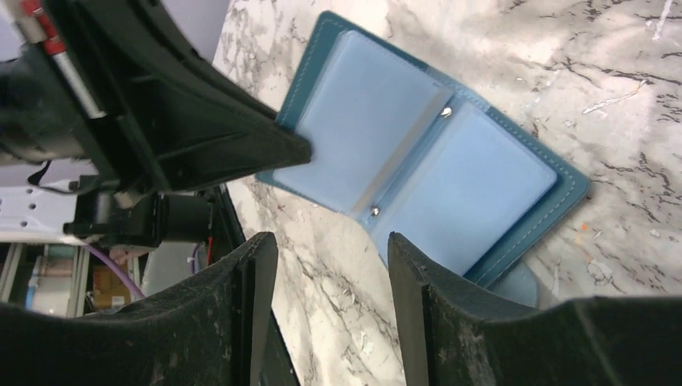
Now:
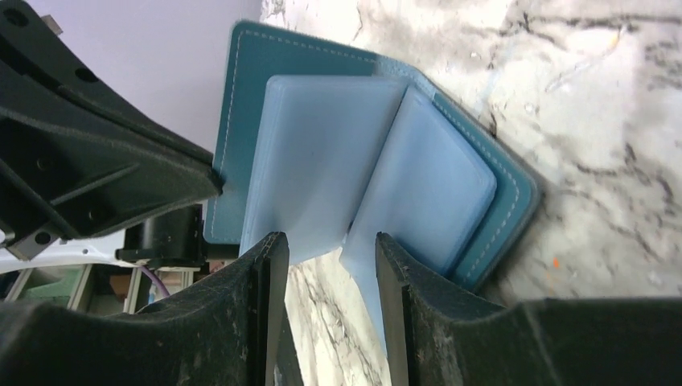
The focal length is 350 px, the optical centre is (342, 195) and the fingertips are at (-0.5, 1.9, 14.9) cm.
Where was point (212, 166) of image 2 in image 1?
[298, 134]
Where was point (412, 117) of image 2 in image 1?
[465, 122]
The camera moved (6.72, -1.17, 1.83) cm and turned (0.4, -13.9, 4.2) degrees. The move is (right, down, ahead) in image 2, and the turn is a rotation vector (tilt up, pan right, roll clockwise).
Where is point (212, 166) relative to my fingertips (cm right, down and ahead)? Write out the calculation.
In image 1: (298, 134)
Lens distortion: small
With the camera's turn undone = (298, 134) rotated by (-0.4, 13.9, -4.2) degrees = (379, 137)
Parallax in x = 379 − 212 = 167 px
Pixels from centre = 379 − 342 = 37 px
Depth = (focal length × move right − pixels from centre × move ahead) ÷ parallax = (350 × 6.72 − 37 × 1.83) ÷ 167 = (2352 − 67.71) ÷ 167 = 2284.29 ÷ 167 = 13.7 cm
Right of the camera = (x − centre x) × depth ÷ focal length = (212 − 342) × 13.7 ÷ 350 = -5.1 cm
Down from the camera = (y − centre y) × depth ÷ focal length = (166 − 195) × 13.7 ÷ 350 = -1.1 cm
From the fingertips = (right, down, depth) − fingertips = (-5.1, -1.1, 13.7) − (-0.5, 1.9, 14.9) = (-4.6, -3.0, -1.2) cm
Would closing now pinch that exact spot? no
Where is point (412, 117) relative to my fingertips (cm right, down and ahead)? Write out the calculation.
In image 1: (465, 122)
Lens distortion: small
With the camera's turn undone = (465, 122) rotated by (-0.4, 13.9, -4.2) degrees = (564, 102)
Parallax in x = 564 − 412 = 152 px
Pixels from centre = 564 − 342 = 222 px
Depth = (focal length × move right − pixels from centre × move ahead) ÷ parallax = (350 × 6.72 − 222 × 1.83) ÷ 152 = (2352 − 406.26) ÷ 152 = 1945.74 ÷ 152 = 12.8 cm
Right of the camera = (x − centre x) × depth ÷ focal length = (412 − 342) × 12.8 ÷ 350 = 2.6 cm
Down from the camera = (y − centre y) × depth ÷ focal length = (117 − 195) × 12.8 ÷ 350 = -2.9 cm
From the fingertips = (right, down, depth) − fingertips = (2.6, -2.9, 12.8) − (-0.5, 1.9, 14.9) = (3.1, -4.8, -2.1) cm
Would closing now pinch that exact spot? no
